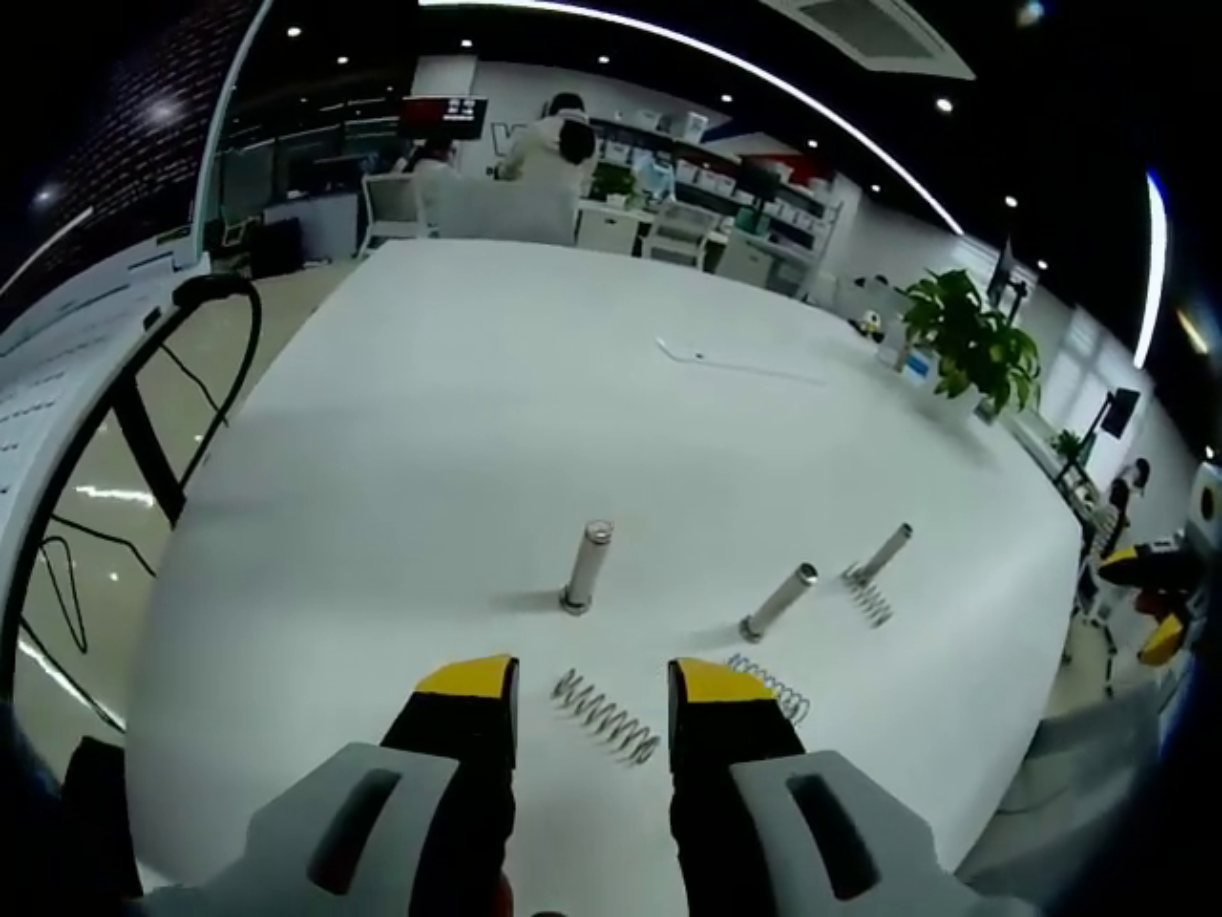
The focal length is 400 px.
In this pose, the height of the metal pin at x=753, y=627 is 2.3 inches.
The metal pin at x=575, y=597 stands 2.4 inches high.
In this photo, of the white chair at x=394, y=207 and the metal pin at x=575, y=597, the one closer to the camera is the metal pin.
